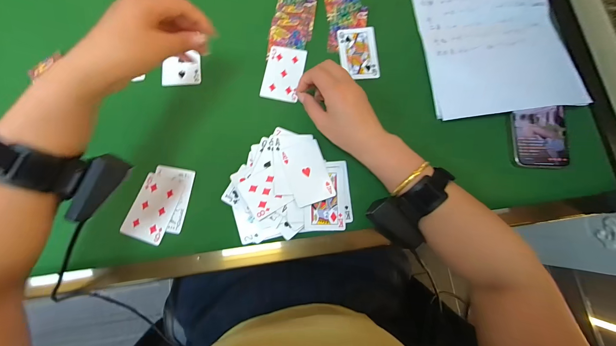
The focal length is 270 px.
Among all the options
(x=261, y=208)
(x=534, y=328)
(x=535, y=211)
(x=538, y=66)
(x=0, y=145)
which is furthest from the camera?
(x=535, y=211)

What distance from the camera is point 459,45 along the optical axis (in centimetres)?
41.3

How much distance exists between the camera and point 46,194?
24.4 centimetres

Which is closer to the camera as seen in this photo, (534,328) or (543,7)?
(534,328)

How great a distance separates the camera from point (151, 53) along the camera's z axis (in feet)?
0.902

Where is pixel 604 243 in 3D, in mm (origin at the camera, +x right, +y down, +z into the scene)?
(605, 145, 544)

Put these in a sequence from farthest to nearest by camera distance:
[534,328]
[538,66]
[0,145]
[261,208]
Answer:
[538,66] > [261,208] > [534,328] > [0,145]

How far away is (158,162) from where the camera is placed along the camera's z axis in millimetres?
389

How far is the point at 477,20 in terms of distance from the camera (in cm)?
43.4

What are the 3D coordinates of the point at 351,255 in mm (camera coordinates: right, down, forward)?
(77, 145, 467)

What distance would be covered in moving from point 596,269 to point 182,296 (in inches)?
33.96

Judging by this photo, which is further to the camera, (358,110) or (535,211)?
(535,211)

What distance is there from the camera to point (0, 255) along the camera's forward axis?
222 mm

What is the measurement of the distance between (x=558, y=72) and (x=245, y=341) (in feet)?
1.813

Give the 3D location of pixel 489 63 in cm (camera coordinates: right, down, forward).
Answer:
(27.9, -16.9, 41.0)

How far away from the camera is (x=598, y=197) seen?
35.9 cm

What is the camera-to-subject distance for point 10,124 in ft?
0.715

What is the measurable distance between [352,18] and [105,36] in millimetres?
341

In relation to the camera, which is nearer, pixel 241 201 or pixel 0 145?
pixel 0 145

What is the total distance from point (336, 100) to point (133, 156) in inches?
11.50

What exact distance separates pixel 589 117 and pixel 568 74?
0.265ft

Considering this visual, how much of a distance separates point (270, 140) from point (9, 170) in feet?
0.833

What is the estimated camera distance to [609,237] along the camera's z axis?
52.8 centimetres
